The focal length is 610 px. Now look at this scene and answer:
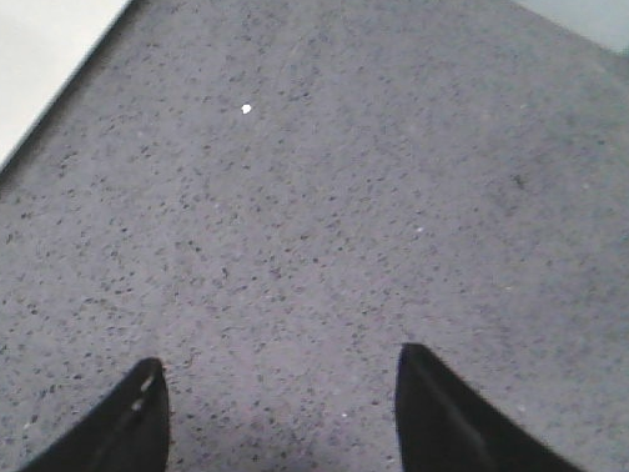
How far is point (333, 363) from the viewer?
291 millimetres

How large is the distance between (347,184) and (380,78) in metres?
0.095

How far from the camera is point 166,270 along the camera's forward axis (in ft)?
0.937

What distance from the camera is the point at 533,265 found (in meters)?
0.365

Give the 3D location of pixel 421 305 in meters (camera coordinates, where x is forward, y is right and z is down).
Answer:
(0.325, 0.056, 0.036)

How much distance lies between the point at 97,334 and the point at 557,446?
0.227 m

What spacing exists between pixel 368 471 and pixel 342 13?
29.8 centimetres

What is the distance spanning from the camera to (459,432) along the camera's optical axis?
8.5 cm

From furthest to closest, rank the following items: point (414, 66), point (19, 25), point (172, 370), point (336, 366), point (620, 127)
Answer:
point (620, 127)
point (414, 66)
point (19, 25)
point (336, 366)
point (172, 370)

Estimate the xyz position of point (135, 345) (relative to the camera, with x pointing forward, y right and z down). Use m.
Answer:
(0.263, -0.078, 0.047)

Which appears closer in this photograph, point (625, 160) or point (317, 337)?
point (317, 337)

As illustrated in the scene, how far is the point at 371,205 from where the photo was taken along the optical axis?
13.66 inches

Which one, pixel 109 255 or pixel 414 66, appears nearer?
pixel 109 255

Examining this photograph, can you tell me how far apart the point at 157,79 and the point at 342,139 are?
112mm

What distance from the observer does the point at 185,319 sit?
27.7 cm

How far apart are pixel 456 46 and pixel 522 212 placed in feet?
0.456

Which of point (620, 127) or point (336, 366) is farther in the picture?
point (620, 127)

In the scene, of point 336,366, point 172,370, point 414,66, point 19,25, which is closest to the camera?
point 172,370

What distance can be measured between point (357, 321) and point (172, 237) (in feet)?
0.329

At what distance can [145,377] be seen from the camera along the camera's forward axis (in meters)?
0.101

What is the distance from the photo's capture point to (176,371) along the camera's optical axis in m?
0.264

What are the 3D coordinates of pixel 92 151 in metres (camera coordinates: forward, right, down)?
(0.303, -0.111, -0.042)

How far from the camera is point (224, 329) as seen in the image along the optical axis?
0.281m
